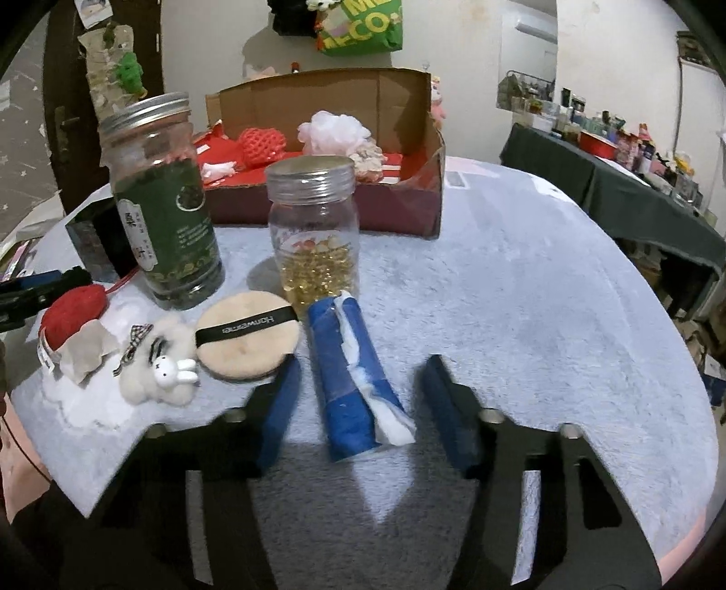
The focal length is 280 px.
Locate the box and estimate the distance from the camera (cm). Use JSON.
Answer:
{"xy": [397, 212], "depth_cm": 19.3}

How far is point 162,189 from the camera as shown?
0.111 metres

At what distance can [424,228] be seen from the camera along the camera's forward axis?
20.1 cm

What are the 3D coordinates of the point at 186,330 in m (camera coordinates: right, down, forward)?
(-0.091, 0.021, 0.126)

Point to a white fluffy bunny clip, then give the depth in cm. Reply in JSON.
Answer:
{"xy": [159, 368], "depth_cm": 9.9}

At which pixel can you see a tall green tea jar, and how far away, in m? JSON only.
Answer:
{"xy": [166, 199], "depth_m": 0.115}

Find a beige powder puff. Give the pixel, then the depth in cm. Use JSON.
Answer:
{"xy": [247, 341], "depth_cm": 12.0}

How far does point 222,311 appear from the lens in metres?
0.133

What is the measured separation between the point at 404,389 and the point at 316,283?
0.064m

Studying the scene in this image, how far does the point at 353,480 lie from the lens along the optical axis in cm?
8.5

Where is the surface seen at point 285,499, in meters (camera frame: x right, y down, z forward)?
(-0.027, 0.076, 0.078)

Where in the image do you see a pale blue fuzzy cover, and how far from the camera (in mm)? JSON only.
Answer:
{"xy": [521, 290], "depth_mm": 162}

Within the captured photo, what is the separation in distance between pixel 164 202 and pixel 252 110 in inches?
14.84

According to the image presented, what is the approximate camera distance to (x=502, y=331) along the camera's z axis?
5.38 inches

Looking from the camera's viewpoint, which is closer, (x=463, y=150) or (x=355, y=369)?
(x=355, y=369)

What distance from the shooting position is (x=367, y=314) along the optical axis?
0.489 feet

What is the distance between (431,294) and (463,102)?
123.9cm

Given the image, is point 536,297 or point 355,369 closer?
point 355,369

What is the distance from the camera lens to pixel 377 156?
0.291 m

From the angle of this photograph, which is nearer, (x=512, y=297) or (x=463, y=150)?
(x=512, y=297)

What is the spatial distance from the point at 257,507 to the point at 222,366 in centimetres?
6.2

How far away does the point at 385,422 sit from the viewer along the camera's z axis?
0.288ft
